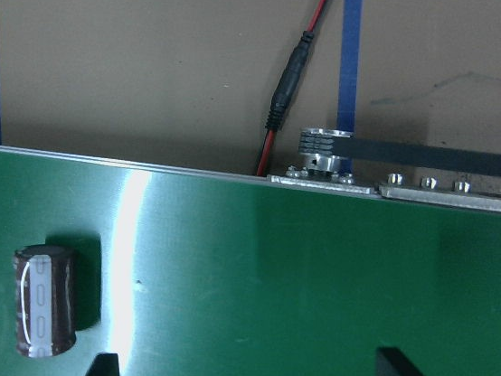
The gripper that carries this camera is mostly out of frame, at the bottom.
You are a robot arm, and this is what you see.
Aim at the capacitor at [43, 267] image vertical direction = up
approach-axis distance from the jaw tips to the capacitor (cm) = 5.4
left/right shift for the capacitor (cm; positive means right) = -9.8
